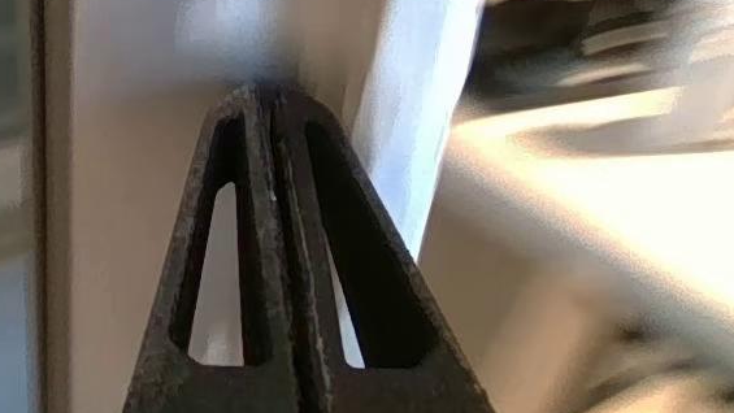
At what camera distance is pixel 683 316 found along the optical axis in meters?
0.61

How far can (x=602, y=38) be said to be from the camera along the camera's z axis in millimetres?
845

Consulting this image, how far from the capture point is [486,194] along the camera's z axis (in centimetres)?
70.9

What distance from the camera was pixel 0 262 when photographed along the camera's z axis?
57.9 cm

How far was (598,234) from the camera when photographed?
65.0 centimetres

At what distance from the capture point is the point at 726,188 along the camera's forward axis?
746 mm
